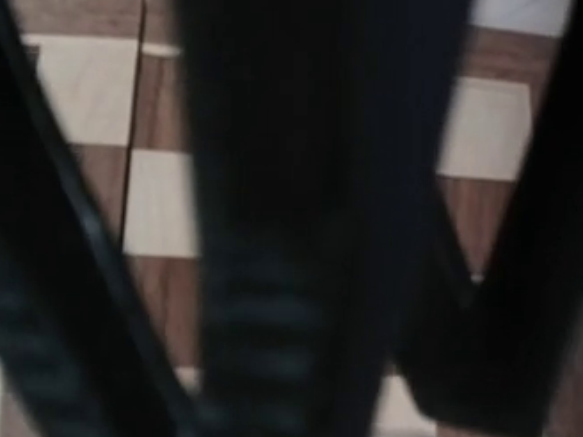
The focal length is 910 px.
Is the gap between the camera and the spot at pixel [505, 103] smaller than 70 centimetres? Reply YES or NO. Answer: YES
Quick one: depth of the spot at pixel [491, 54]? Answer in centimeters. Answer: About 28.4 centimetres
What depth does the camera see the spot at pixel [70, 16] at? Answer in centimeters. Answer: About 26.8 centimetres
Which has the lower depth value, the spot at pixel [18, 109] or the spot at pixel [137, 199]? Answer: The spot at pixel [18, 109]
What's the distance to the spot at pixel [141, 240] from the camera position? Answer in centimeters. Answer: About 24.8 centimetres
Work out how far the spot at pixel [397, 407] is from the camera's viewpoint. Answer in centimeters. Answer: About 24.4 centimetres
